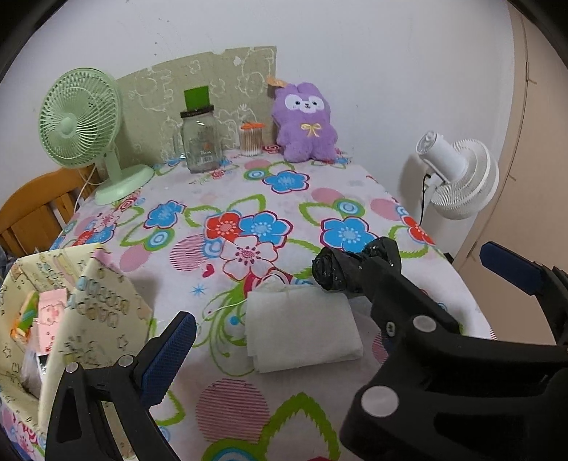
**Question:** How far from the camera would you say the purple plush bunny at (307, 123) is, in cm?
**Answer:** 44.2cm

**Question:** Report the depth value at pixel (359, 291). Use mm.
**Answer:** 181mm

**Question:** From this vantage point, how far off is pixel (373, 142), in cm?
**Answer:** 62.3cm

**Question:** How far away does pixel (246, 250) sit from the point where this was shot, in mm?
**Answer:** 258mm

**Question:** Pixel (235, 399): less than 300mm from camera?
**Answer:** yes

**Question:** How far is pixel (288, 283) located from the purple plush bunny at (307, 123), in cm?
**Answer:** 36.4cm

